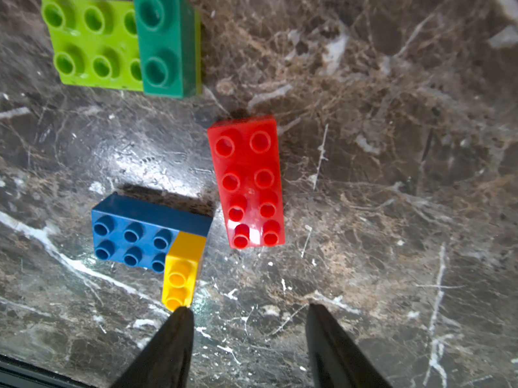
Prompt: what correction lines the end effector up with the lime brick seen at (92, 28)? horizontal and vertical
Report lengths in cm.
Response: left by 6.8, then up by 10.5

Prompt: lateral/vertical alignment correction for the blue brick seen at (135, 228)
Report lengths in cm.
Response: left by 6.4, then up by 1.8

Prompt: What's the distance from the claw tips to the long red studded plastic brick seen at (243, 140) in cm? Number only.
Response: 7.3

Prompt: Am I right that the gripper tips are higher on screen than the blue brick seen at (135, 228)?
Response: no

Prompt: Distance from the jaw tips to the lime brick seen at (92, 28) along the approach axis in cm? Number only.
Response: 4.9

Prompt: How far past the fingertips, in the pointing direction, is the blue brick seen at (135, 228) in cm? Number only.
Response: 3.6

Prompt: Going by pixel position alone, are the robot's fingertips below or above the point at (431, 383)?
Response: above

